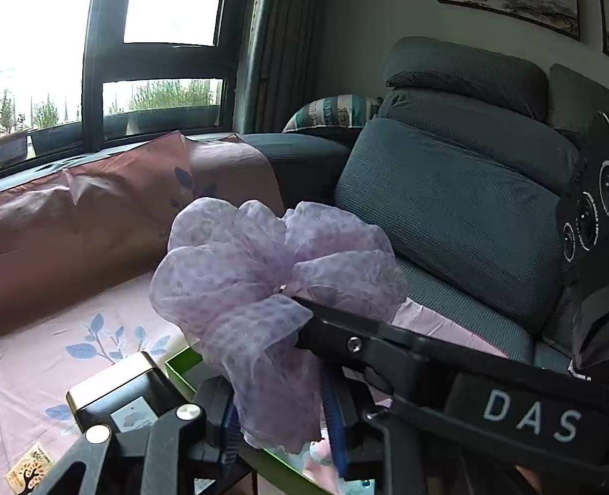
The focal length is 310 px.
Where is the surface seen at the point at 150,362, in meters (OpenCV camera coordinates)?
(-0.131, 0.096, 0.223)

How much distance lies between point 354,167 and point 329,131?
23.4 cm

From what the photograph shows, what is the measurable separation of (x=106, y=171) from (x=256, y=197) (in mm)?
347

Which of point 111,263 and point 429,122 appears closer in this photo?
point 111,263

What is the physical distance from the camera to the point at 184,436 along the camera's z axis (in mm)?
65

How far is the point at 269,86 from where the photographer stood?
1144mm

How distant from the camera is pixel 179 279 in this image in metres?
0.09

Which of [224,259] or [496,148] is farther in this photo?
[496,148]

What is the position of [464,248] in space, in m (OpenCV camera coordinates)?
(0.373, -0.005, 0.643)

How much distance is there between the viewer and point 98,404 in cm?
17.2

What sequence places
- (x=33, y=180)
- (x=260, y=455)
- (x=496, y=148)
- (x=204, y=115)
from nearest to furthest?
1. (x=260, y=455)
2. (x=33, y=180)
3. (x=496, y=148)
4. (x=204, y=115)

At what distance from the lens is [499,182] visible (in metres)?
0.64

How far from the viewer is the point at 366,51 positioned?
1.11 m

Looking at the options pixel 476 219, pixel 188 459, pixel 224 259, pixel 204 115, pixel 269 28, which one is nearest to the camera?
pixel 188 459

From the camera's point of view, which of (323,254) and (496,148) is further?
(496,148)

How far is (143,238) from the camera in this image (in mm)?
533

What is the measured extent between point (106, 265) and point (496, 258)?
81.6 centimetres

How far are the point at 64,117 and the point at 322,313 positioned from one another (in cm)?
130.9

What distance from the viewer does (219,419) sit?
7.3 cm

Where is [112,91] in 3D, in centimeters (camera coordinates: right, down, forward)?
(-73.6, -63.9, 91.7)

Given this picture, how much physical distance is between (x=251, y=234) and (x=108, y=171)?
22.15 inches

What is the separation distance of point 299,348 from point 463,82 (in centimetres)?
97.5

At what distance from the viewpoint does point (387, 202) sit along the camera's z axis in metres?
0.76
